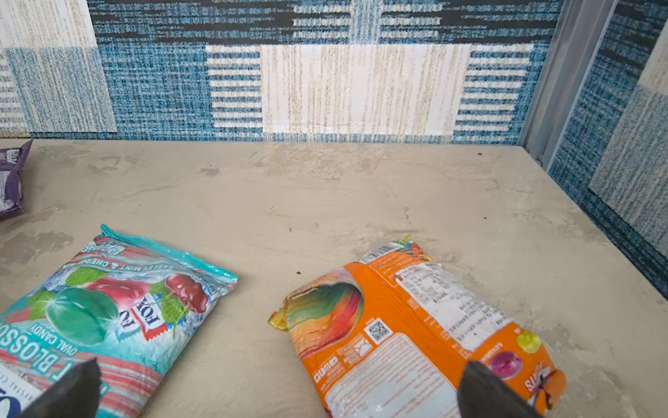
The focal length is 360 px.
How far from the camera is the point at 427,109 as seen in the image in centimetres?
49.4

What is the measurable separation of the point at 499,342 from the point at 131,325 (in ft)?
0.680

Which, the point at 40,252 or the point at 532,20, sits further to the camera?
the point at 532,20

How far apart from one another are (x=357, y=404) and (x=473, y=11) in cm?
41.3

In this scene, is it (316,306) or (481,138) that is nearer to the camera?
(316,306)

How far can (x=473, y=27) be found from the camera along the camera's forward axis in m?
0.442

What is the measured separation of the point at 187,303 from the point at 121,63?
35.7 centimetres

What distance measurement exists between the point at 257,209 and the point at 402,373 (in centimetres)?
20.0

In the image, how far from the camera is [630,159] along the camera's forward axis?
39.9 cm

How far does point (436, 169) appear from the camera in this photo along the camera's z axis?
1.407 feet

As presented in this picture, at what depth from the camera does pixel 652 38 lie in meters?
0.370

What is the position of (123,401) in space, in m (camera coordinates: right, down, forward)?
(-0.111, 0.094, 0.184)

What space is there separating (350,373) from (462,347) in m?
0.062

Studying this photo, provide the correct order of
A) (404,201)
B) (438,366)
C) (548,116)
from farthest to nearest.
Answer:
(548,116) > (404,201) > (438,366)

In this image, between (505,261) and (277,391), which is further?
(505,261)

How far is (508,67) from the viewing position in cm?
47.1

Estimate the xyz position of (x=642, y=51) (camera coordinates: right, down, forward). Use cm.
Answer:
(28.3, -14.0, 38.0)

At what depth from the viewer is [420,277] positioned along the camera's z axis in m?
0.249

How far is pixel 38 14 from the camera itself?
1.277ft

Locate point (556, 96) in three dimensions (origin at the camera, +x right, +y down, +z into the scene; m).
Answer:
(0.255, -0.125, 0.465)

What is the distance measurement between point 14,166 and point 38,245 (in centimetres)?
10.8

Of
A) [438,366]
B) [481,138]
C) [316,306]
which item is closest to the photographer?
[438,366]

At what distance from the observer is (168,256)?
10.63 inches
